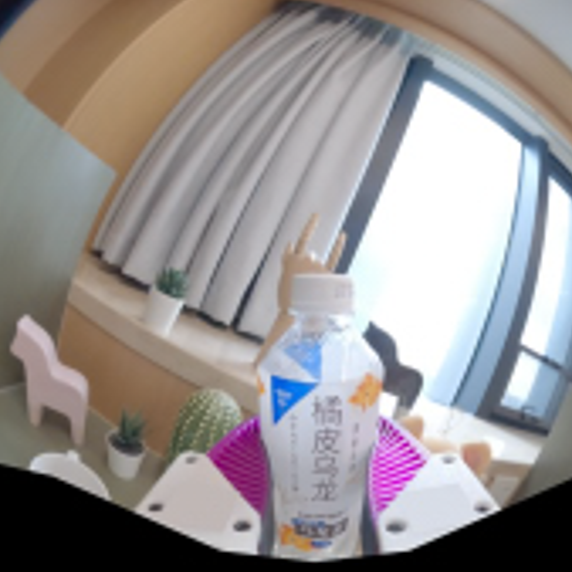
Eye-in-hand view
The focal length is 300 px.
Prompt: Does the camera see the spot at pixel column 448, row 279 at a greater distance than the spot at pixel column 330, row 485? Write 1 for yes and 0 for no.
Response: 1

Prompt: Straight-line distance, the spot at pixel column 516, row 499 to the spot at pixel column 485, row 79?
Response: Best guess: 153.5 centimeters.

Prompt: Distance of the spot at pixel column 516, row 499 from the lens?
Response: It's about 34.5 centimeters away.

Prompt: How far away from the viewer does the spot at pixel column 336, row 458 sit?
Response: The camera is 10.2 centimeters from the spot at pixel column 336, row 458.

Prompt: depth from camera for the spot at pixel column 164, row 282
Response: Roughly 42.4 centimeters from the viewpoint.

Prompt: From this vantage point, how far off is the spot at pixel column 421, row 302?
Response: Roughly 103.0 centimeters.

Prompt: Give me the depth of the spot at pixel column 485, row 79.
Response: The depth is 82.5 centimeters.

